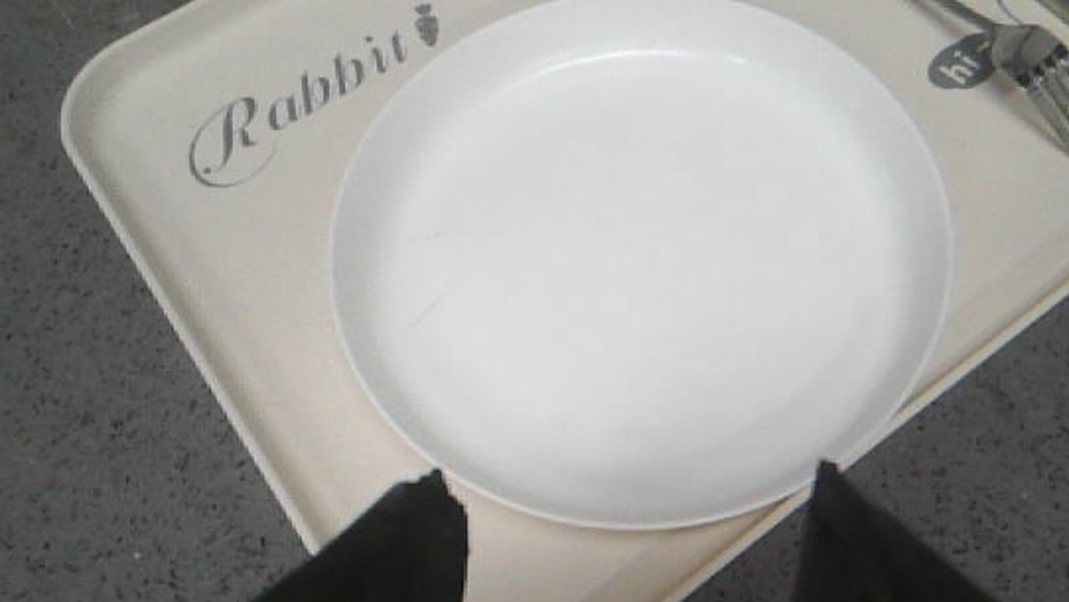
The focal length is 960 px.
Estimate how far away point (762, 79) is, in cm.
32.8
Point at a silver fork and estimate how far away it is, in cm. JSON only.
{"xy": [1026, 54], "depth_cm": 32.4}
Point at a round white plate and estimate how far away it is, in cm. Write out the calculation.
Position in the image: (640, 237)
Endpoints: (332, 260), (949, 260)
Apparent size = 949 - 332 = 617 px
Actual size ≈ 18.2 cm
Distance from the camera = focal length * actual size / apparent size = 960 * 18.2 / 617 = 28.3 cm
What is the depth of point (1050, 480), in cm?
26.8
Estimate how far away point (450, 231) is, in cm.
31.0
